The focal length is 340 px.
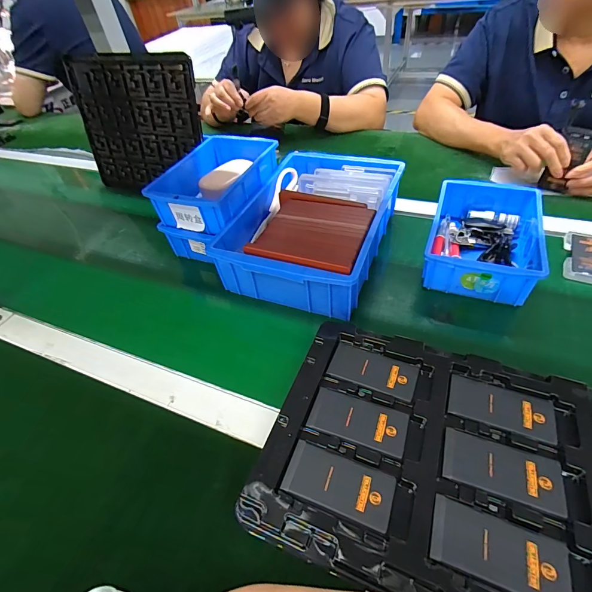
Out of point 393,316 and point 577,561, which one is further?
point 393,316

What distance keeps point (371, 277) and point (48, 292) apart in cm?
55.6

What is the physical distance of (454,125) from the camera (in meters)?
0.711

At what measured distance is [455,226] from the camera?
54.2 cm

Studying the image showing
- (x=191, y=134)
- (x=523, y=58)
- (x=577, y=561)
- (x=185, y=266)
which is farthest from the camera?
(x=523, y=58)

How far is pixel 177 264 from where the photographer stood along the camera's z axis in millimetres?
593

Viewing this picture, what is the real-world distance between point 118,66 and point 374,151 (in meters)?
0.548

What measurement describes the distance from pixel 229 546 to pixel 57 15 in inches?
69.57

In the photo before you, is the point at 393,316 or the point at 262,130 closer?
the point at 393,316

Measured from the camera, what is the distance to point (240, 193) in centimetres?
51.3

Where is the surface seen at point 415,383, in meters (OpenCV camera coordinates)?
(0.123, 0.090, 0.348)

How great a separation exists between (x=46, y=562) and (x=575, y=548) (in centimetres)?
48.6

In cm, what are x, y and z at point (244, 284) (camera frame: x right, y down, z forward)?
(-7.2, -1.6, 47.9)

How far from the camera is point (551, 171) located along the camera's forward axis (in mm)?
588

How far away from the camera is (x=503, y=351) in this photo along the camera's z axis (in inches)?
15.41

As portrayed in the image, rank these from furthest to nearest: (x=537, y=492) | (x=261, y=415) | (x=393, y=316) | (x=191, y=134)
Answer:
1. (x=191, y=134)
2. (x=393, y=316)
3. (x=261, y=415)
4. (x=537, y=492)

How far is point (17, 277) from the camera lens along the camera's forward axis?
572 millimetres

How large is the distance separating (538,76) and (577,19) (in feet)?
0.339

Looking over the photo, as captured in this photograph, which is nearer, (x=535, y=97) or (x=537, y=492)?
(x=537, y=492)

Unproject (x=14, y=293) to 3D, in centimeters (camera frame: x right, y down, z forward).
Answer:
(-46.4, -0.3, 56.0)

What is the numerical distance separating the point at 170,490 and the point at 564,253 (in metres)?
0.605

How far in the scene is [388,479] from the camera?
0.287 m

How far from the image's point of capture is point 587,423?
0.302 metres
